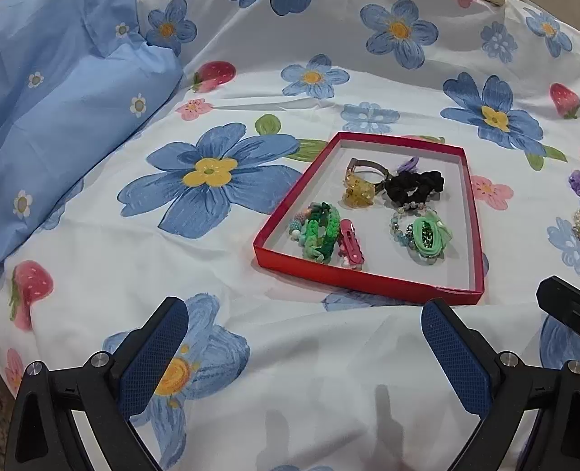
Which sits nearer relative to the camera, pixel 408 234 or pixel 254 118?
pixel 408 234

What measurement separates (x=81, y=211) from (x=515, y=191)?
651 millimetres

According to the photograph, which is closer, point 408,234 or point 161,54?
point 408,234

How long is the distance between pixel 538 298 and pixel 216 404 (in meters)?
0.19

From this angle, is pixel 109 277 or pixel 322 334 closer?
pixel 322 334

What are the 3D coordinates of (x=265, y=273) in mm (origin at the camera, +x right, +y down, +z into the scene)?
(-23, 36, 259)

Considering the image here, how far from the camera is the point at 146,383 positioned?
71mm

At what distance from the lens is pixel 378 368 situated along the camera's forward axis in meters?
0.15

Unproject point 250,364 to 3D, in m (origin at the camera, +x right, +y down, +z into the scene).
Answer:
(-0.024, 0.076, 0.151)

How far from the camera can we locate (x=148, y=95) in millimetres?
498

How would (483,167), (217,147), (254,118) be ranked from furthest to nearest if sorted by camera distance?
(254,118), (217,147), (483,167)

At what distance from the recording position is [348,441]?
119 mm

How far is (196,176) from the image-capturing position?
387 mm

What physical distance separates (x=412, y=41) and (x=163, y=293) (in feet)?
2.11

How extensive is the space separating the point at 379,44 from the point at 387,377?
602mm

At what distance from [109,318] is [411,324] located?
254 mm

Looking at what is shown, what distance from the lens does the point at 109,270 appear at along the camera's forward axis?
25.7 centimetres

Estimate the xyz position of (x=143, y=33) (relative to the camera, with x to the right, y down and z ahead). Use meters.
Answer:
(-0.412, -0.540, 0.530)

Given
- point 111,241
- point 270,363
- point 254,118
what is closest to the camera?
point 270,363

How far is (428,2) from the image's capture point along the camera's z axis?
1.283 feet

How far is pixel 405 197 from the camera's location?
30.6cm

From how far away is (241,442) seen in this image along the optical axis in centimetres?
12.2

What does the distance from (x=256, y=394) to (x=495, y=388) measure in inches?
4.95
